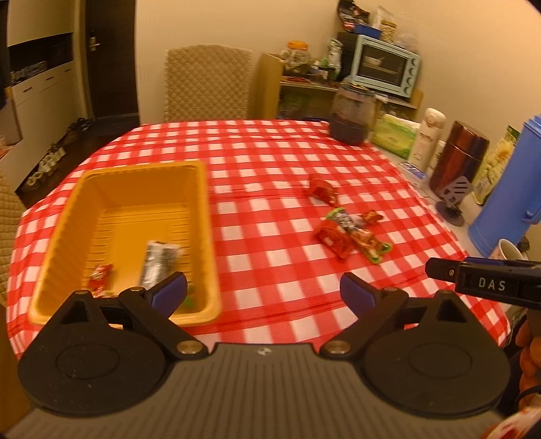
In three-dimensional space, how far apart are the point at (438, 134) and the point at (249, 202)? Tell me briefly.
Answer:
Roughly 52.4 cm in a straight line.
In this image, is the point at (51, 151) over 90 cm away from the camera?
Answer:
Yes.
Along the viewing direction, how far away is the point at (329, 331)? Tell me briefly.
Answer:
Roughly 26.3 cm.
